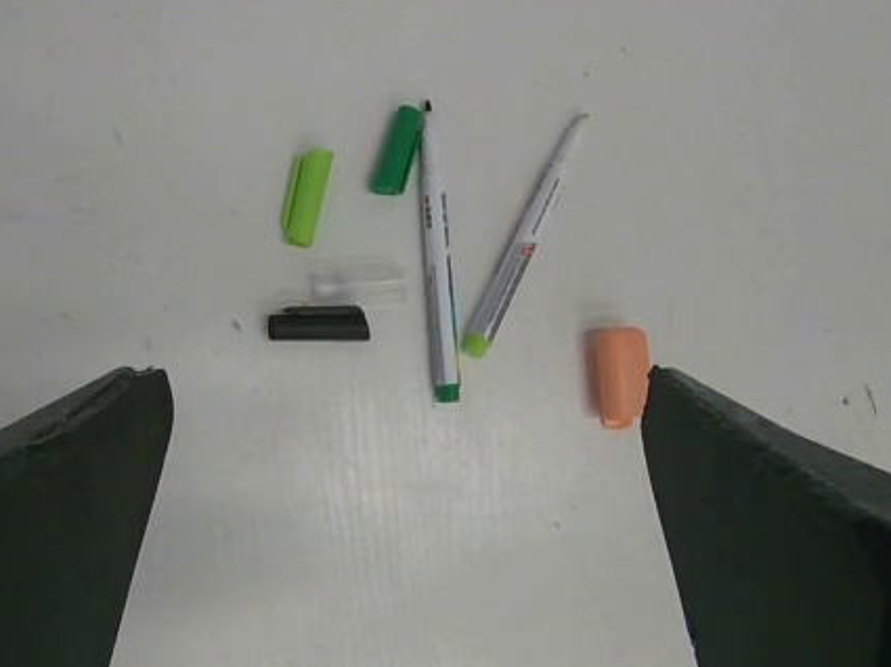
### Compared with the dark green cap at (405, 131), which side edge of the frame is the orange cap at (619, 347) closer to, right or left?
right

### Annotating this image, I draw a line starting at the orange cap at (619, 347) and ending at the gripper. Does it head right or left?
left

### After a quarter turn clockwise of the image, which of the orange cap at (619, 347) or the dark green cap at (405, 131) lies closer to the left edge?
the orange cap

